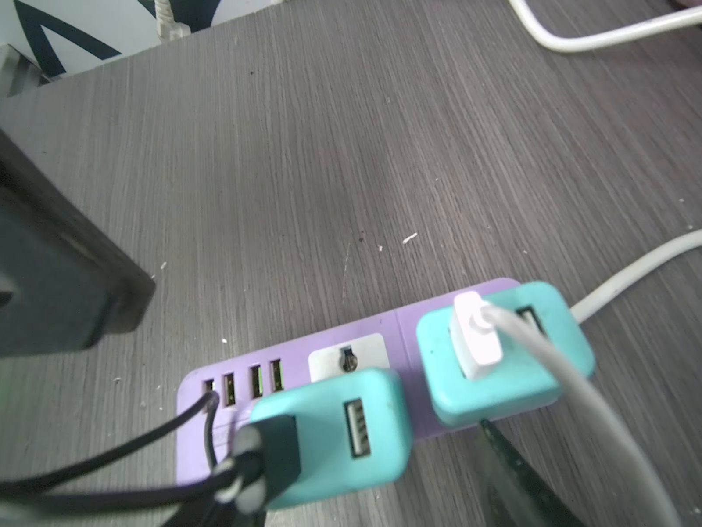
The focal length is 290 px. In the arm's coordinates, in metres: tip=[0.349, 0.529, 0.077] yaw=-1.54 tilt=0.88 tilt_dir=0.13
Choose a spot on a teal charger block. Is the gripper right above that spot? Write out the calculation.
Teal charger block: at (330, 460)
Where the gripper would land: (387, 433)
Gap right in the picture ≈ -0.011 m
Gap up in the picture ≈ -0.004 m
Picture right, in the arm's axes = (cos(yaw), sin(yaw)) = (cos(-1.54), sin(-1.54)) = (0.031, -1.000)
Picture up, in the arm's axes = (-sin(yaw), cos(yaw)) = (1.000, 0.031)
Move = gap right × picture right + gap up × picture up = -0.011 × (0.031, -1.000) + (-0.004) × (1.000, 0.031) = (-0.004, 0.011) m
Goal = tip + move = (0.349, 0.529) + (-0.004, 0.011) = (0.345, 0.540) m
Length of the move = √((-0.004)² + 0.011²) = 0.012 m
Lined up (within 0.02 m)? 0.012 < 0.02, so yes
